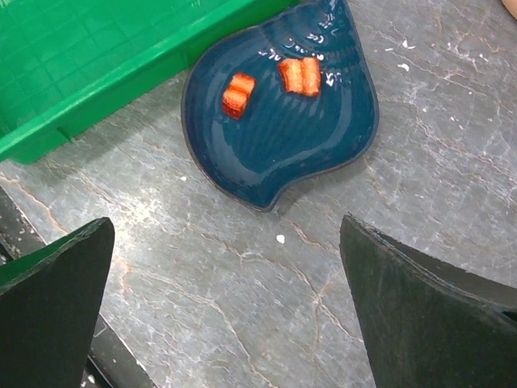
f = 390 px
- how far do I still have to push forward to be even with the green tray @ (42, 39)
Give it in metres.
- Approx. 0.265 metres.
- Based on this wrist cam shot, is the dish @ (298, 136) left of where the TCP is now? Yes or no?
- No.
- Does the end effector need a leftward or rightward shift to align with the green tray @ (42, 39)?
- Left.
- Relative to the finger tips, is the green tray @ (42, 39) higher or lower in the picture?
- Higher.
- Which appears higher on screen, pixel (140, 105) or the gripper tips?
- Pixel (140, 105).
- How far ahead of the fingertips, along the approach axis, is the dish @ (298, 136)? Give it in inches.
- Approx. 6.4 inches.
